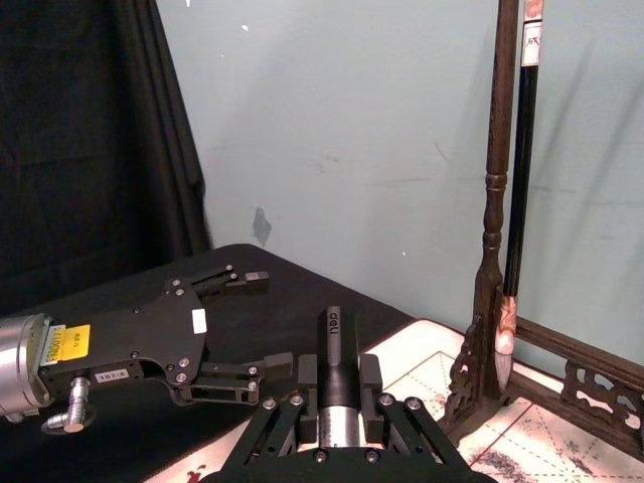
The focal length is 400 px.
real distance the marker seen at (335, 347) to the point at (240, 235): 0.694 metres
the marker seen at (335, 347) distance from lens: 0.163 metres
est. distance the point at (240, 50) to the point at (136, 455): 0.579 metres
